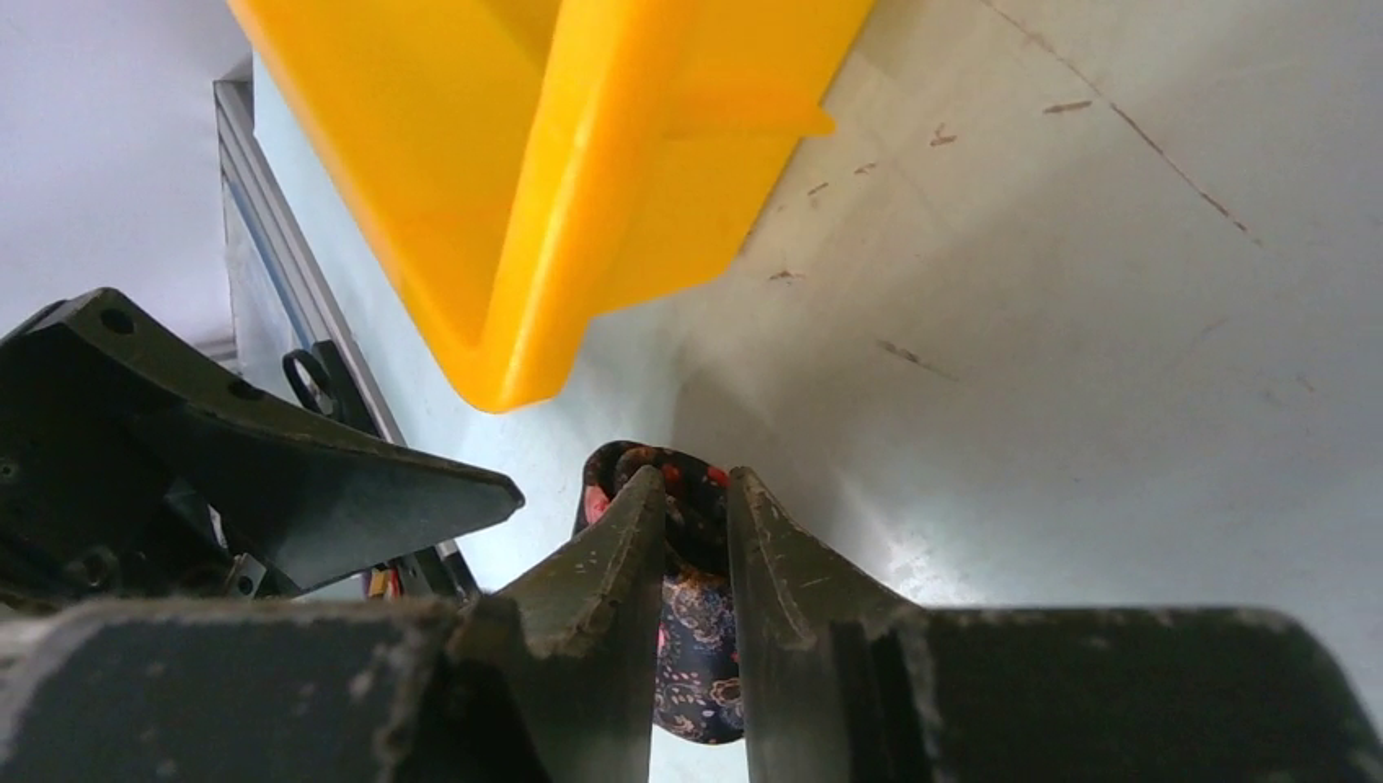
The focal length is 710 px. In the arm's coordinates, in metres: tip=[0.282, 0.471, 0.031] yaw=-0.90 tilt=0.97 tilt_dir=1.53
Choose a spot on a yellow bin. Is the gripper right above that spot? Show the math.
Yellow bin: pixel (555, 139)
Going straight down, the gripper lands at: (764, 449)
Offset right in the picture ≈ 0.024 m (as if seen from straight overhead; perspective puts the point's pixel left of the landing spot)
Offset up in the picture ≈ 0.067 m
Picture right, in the arm's axes = (cos(yaw), sin(yaw)) = (cos(-0.90), sin(-0.90)) = (0.622, -0.783)
Picture up, in the arm's axes = (-sin(yaw), cos(yaw)) = (0.783, 0.622)
Move = offset right · picture right + offset up · picture up = 0.024 · (0.622, -0.783) + 0.067 · (0.783, 0.622) = (0.067, 0.023) m
Target = tip + move = (0.282, 0.471) + (0.067, 0.023) = (0.349, 0.494) m
Length of the move = √(0.067² + 0.023²) = 0.071 m
Lined up (within 0.02 m)? 0.071 ≥ 0.02, so no
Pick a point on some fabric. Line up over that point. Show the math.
Fabric: pixel (698, 708)
Going straight down, the gripper lands at: (764, 449)
Offset right in the picture ≈ 0.010 m (as if seen from straight overhead; perspective puts the point's pixel left of the landing spot)
Offset up in the picture ≈ -0.048 m
Picture right, in the arm's axes = (cos(yaw), sin(yaw)) = (cos(-0.90), sin(-0.90)) = (0.622, -0.783)
Picture up, in the arm's axes = (-sin(yaw), cos(yaw)) = (0.783, 0.622)
Move = offset right · picture right + offset up · picture up = 0.010 · (0.622, -0.783) + (-0.048) · (0.783, 0.622) = (-0.031, -0.038) m
Target = tip + move = (0.282, 0.471) + (-0.031, -0.038) = (0.251, 0.433) m
Length of the move = √((-0.031)² + (-0.038)²) = 0.049 m
Lined up before moving (within 0.02 m)? 0.049 ≥ 0.02, so no
